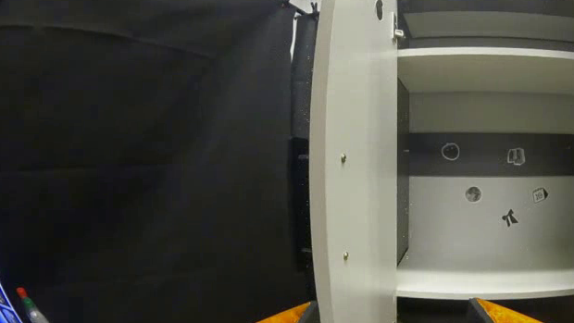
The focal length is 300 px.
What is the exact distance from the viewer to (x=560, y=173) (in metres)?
0.469

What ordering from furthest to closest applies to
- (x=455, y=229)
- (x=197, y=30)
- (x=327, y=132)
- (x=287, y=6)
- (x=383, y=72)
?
(x=287, y=6)
(x=197, y=30)
(x=455, y=229)
(x=383, y=72)
(x=327, y=132)

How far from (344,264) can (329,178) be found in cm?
9.4

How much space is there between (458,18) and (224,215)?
993 mm

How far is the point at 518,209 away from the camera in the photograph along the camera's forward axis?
20.57 inches

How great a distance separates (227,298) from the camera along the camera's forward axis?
1.023 metres

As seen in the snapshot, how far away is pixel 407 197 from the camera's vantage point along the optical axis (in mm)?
652

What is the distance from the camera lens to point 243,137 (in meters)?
1.127

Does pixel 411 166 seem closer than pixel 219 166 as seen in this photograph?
Yes

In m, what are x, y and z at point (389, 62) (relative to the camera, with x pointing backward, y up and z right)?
(-0.410, 0.175, 0.146)

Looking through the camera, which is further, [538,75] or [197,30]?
[197,30]

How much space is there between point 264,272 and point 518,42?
50.60 inches

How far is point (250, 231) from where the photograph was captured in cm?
113.5

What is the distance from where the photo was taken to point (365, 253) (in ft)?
0.996

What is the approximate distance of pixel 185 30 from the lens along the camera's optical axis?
2.858 ft

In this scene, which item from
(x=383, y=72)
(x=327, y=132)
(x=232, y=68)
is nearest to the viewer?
(x=327, y=132)

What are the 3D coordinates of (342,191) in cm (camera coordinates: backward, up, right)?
(-25.8, -3.0, 4.8)

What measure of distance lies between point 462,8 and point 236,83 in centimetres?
82.3

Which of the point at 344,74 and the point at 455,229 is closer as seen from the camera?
the point at 344,74

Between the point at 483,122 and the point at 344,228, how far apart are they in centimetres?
54.5

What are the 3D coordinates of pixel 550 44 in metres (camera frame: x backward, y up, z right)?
(-0.476, 0.371, 0.630)

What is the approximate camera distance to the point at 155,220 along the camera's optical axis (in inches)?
33.93

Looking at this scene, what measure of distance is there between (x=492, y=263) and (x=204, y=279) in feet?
3.011
